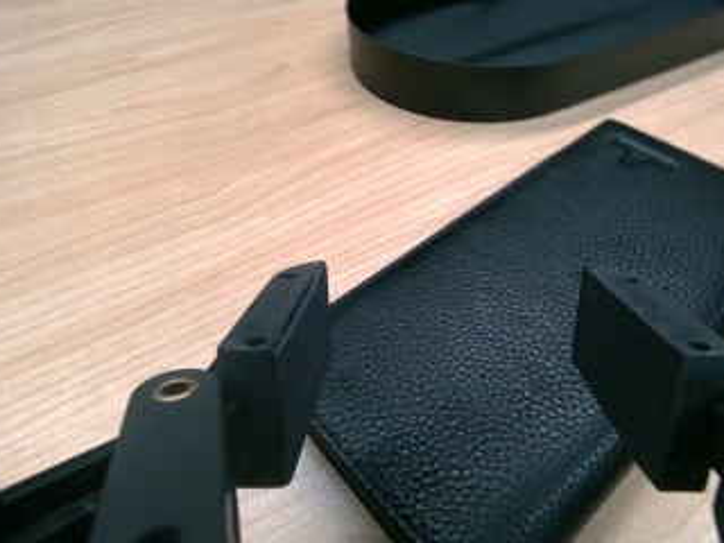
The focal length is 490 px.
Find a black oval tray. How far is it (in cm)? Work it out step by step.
Pixel: (478, 46)
Edges: (351, 61), (691, 61)
Size in the image = 691 - 351 = 340 px
True size ≈ 20.3 cm
Depth = focal length * true size / size in the image = 490 * 20.3 / 340 = 29.3 cm
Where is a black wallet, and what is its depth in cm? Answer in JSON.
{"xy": [464, 435], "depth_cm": 13.0}
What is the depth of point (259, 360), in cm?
6.7
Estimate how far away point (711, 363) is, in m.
0.066
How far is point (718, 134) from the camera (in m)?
0.248
